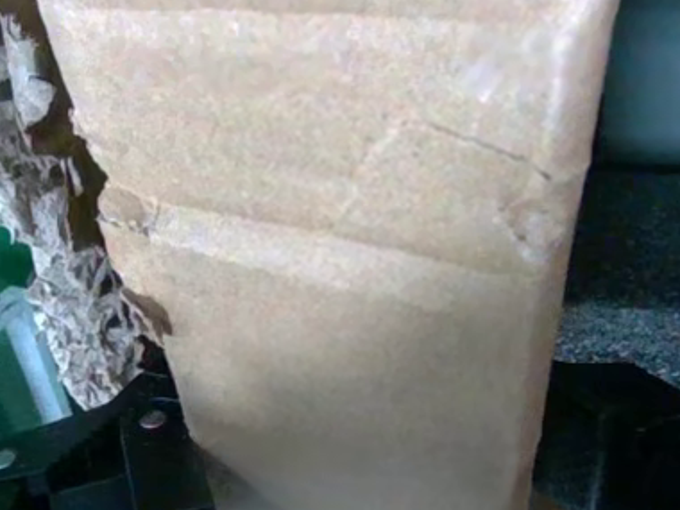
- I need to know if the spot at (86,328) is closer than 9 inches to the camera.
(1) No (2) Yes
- (2)
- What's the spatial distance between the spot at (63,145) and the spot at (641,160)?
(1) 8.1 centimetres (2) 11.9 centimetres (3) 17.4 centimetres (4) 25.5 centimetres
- (4)
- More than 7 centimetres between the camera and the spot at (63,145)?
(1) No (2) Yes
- (2)
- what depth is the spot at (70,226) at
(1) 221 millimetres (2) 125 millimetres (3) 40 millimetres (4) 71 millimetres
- (2)
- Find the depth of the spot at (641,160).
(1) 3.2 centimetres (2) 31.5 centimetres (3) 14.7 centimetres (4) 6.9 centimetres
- (2)
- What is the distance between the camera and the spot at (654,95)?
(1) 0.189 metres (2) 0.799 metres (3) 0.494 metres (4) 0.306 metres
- (4)
